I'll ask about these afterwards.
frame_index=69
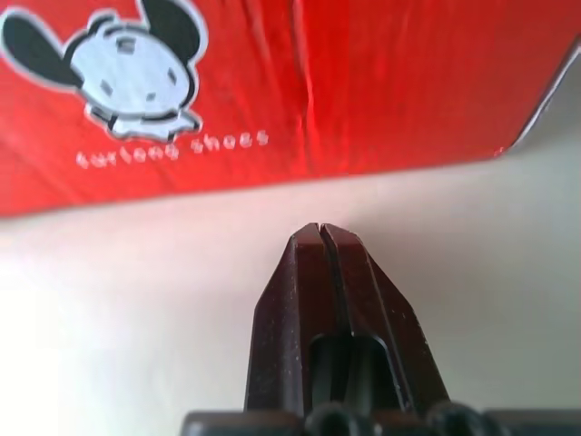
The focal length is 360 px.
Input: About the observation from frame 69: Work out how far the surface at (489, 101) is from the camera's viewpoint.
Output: 9.3 cm
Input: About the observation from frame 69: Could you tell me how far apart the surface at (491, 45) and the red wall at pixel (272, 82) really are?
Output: 5.0 cm
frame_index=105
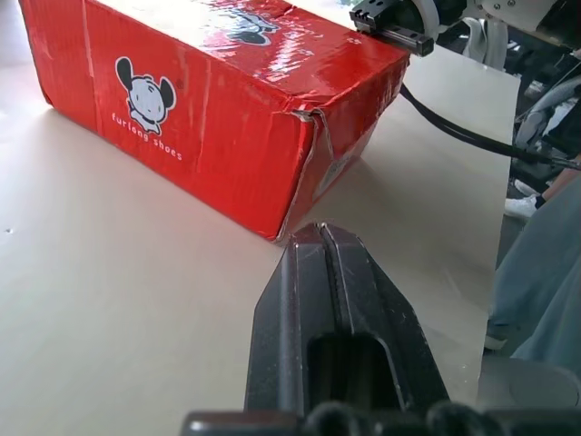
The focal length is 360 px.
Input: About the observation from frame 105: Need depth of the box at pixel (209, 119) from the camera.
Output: 16.7 cm
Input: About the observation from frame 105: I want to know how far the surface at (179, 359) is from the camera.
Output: 14.0 cm
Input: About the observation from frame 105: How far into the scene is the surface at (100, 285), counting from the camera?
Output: 15.1 cm
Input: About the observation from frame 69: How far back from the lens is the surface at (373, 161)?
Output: 11.6 cm
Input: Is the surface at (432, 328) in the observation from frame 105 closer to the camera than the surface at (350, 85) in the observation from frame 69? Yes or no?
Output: no
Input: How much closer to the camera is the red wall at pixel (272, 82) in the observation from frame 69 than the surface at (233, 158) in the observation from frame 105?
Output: 8.3 cm
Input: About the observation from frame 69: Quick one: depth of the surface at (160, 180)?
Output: 11.7 cm
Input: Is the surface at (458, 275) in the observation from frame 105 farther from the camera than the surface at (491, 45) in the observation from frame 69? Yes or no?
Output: yes
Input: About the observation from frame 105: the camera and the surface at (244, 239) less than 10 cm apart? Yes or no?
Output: no
